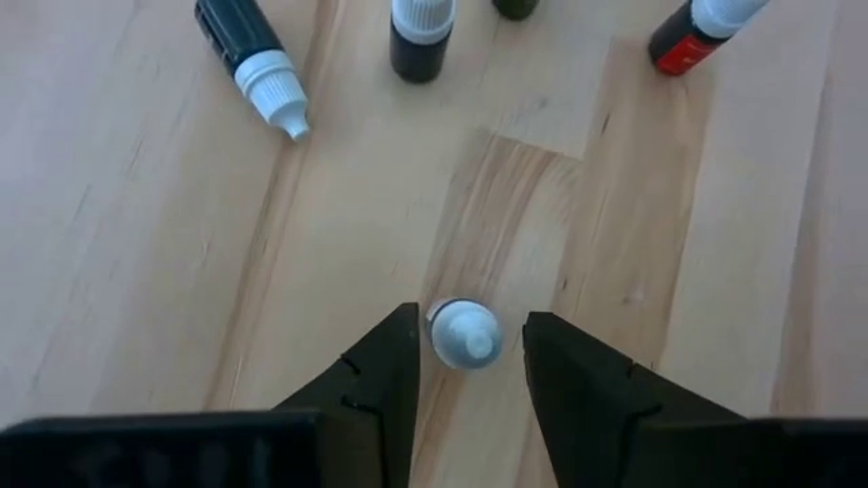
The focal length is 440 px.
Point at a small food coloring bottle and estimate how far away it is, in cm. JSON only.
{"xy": [463, 336], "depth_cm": 10.4}
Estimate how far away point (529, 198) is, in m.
0.151
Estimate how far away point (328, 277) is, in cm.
14.2
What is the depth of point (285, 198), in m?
0.142
